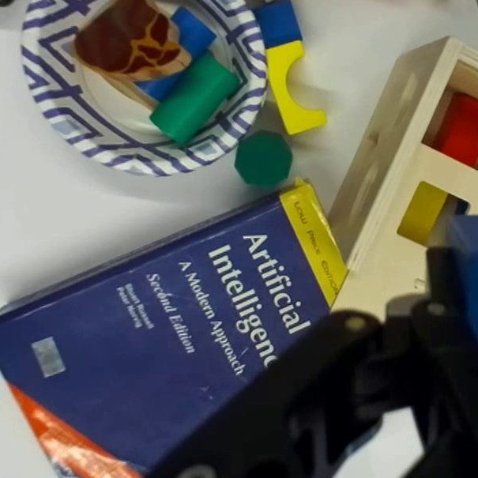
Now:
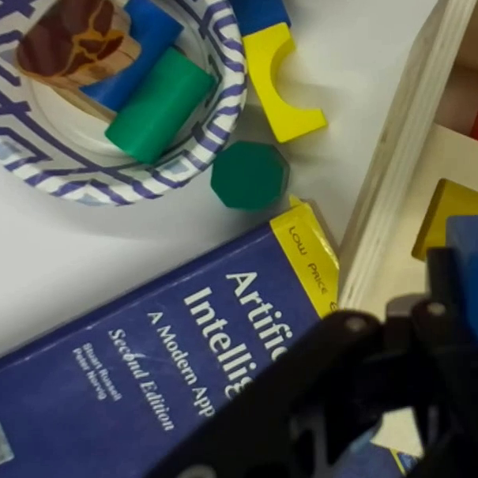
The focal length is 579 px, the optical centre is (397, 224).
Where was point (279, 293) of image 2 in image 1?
[283, 252]
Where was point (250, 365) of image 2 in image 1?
[257, 306]
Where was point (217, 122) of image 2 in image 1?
[242, 116]
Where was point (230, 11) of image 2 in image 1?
[258, 29]
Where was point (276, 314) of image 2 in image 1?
[279, 268]
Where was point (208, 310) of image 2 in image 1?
[227, 262]
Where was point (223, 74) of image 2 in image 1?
[248, 78]
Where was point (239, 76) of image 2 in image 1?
[262, 81]
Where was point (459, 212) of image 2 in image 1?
[430, 204]
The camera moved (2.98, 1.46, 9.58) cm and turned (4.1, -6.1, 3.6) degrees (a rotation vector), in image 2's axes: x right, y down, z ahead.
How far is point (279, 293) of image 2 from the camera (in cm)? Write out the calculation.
In image 1: (283, 252)
Lens distortion: small
With the camera's turn undone = (283, 252) rotated by (-4.1, 6.1, -3.6) degrees = (349, 298)
Disparity in x = 349 - 279 = 70 px
Pixels from centre = 349 - 397 = -48 px
Depth = (focal length * move right - pixels from centre * move ahead) / disparity = (579 * 2.98 - (-48) * 9.58) / 70 = (1725.42 - (-459.84)) / 70 = 2185.26 / 70 = 31.2 cm
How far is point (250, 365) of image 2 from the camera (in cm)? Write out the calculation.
In image 1: (257, 306)
Lens distortion: small
With the camera's turn undone = (257, 306) rotated by (-4.1, 6.1, -3.6) degrees = (326, 353)
Disparity in x = 326 - 250 = 76 px
Pixels from centre = 326 - 397 = -71 px
Depth = (focal length * move right - pixels from centre * move ahead) / disparity = (579 * 2.98 - (-71) * 9.58) / 76 = (1725.42 - (-680.18)) / 76 = 2405.6 / 76 = 31.7 cm
